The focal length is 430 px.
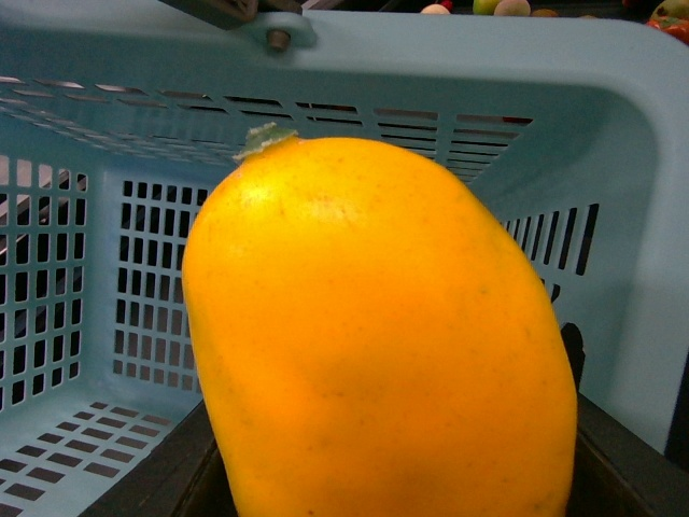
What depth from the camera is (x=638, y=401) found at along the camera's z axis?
2.78 inches

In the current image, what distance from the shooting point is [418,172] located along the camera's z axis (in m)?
0.067

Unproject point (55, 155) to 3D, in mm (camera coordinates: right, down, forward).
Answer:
(-205, -77, 301)

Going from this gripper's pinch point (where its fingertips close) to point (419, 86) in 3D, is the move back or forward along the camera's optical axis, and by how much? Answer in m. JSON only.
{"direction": "forward", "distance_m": 0.025}

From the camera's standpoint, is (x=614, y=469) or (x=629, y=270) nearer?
(x=614, y=469)

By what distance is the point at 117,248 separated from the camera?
365 mm

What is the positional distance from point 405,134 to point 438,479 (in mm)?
135

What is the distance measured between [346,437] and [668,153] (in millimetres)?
107

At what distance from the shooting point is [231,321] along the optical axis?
0.212 feet

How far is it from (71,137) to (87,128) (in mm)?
60

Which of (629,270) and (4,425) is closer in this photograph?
(629,270)

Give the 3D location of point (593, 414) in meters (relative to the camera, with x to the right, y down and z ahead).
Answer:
(0.048, 0.029, 0.082)

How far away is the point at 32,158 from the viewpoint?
284 millimetres

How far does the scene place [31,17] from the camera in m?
0.131

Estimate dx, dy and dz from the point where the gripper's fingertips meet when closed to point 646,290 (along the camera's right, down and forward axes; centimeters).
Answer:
(6.9, -1.6, 0.7)

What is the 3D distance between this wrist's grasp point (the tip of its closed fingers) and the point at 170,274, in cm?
30.2

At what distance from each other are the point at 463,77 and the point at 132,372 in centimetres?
37.1

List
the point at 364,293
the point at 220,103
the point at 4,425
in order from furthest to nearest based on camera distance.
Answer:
the point at 4,425 > the point at 220,103 > the point at 364,293

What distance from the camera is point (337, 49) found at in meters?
0.121

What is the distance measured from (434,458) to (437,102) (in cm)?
10.7

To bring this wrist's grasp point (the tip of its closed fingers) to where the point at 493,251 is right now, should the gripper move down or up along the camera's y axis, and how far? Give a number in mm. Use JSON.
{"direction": "up", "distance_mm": 24}

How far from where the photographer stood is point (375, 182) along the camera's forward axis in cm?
6.5

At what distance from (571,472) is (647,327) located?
0.189ft

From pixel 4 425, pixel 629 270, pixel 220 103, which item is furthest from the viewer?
pixel 4 425

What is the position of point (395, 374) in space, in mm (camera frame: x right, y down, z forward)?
(7, 16, 62)

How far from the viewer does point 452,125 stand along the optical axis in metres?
0.153
